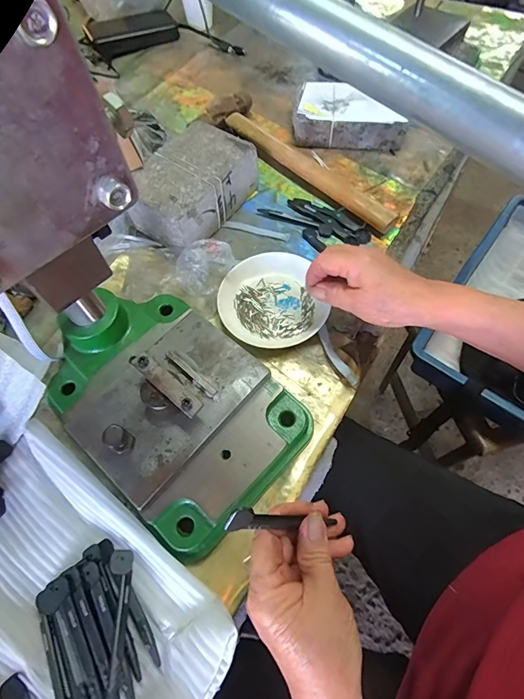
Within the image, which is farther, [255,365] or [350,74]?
[350,74]

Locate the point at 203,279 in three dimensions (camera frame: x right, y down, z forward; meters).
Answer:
(-0.063, -0.076, 0.418)

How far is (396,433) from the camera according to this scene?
902 millimetres

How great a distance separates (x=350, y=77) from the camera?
2.240 ft

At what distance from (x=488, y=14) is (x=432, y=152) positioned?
38.6cm

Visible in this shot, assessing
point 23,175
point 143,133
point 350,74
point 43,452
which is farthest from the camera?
point 350,74

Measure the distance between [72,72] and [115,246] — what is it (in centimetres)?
37.9

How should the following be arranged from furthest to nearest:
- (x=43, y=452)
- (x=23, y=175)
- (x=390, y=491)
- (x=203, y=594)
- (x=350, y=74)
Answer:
(x=350, y=74)
(x=390, y=491)
(x=43, y=452)
(x=203, y=594)
(x=23, y=175)

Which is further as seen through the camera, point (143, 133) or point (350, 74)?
point (350, 74)

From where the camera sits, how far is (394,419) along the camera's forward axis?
0.913 meters

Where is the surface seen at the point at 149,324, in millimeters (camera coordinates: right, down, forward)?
(-112, -25, 388)

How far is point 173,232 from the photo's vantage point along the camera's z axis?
429 millimetres

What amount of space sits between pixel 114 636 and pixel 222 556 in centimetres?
9.1

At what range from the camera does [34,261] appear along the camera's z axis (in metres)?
0.144

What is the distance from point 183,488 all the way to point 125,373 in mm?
113

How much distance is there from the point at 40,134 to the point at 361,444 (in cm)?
41.0

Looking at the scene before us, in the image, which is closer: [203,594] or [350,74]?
[203,594]

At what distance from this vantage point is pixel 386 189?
49.6 cm

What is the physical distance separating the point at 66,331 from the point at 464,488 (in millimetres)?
427

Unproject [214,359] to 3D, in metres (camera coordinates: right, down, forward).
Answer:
(-0.042, 0.009, 0.347)

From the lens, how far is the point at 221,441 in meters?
0.325

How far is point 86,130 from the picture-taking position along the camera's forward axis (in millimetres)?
127

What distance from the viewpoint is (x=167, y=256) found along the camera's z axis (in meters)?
0.445
